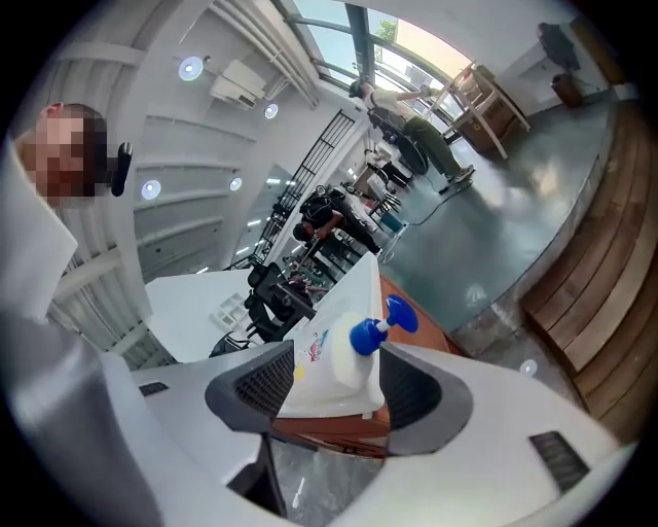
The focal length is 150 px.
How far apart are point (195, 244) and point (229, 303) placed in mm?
4695

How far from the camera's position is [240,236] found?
23.328 feet

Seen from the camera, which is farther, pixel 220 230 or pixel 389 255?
pixel 220 230

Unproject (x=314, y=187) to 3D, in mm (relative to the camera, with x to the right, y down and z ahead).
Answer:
(-734, -3004, 5589)

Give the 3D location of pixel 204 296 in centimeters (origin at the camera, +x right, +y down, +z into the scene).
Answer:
(-336.1, 82.1, 330.3)

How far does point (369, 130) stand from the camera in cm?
455.9

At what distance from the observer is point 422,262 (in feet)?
3.68

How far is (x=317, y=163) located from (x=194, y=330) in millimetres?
6544

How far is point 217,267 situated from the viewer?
779.1cm

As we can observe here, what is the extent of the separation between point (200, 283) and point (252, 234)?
478.5cm

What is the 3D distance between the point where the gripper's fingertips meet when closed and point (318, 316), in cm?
40.7

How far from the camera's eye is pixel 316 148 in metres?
5.10

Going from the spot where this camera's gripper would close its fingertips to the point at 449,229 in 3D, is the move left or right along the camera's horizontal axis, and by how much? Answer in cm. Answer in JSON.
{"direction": "right", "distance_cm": 93.9}

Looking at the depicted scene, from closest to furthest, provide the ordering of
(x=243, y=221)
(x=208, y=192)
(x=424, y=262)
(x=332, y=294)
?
(x=332, y=294) < (x=424, y=262) < (x=208, y=192) < (x=243, y=221)

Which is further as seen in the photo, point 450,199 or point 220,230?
point 220,230

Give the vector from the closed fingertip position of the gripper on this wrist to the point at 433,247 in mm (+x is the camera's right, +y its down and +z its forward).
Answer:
(806, -196, 997)

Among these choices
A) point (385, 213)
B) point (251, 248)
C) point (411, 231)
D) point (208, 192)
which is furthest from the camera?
point (251, 248)

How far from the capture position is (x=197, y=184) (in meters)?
4.40

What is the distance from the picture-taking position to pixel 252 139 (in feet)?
15.89

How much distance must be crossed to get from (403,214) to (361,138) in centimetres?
480.1

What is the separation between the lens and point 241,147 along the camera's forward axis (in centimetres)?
484.0

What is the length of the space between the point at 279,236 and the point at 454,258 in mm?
6780

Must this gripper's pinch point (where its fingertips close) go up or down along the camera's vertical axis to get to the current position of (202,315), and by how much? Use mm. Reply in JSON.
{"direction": "down", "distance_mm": 1135}

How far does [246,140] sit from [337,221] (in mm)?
6480

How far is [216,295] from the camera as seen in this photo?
357.5 centimetres

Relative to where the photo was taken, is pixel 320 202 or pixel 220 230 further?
pixel 220 230

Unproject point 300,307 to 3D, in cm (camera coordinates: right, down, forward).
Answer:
(-11.6, 15.1, 54.0)
